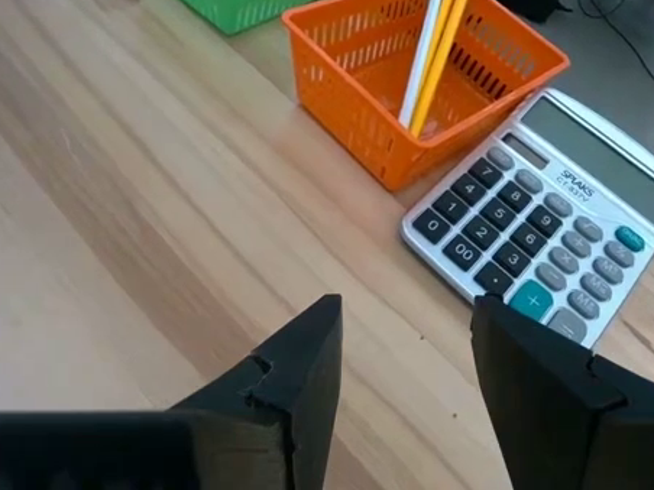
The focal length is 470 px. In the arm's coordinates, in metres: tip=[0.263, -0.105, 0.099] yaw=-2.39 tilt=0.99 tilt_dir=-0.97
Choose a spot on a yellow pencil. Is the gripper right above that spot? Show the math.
Yellow pencil: at (447, 39)
Going straight down, the gripper lands at: (335, 424)
Error right in the picture ~ 0.055 m
Error up in the picture ~ 0.226 m
Picture right, in the arm's axes = (cos(yaw), sin(yaw)) = (cos(-2.39), sin(-2.39)) = (-0.731, -0.683)
Picture up, in the arm's axes = (-sin(yaw), cos(yaw)) = (0.683, -0.731)
Move = error right * picture right + error up * picture up = 0.055 * (-0.731, -0.683) + 0.226 * (0.683, -0.731) = (0.114, -0.203) m
Goal = tip + move = (0.263, -0.105) + (0.114, -0.203) = (0.377, -0.308) m
Length of the move = sqrt(0.114**2 + (-0.203)**2) = 0.233 m
Lined up (within 0.02 m)? 0.233 >= 0.02, so no
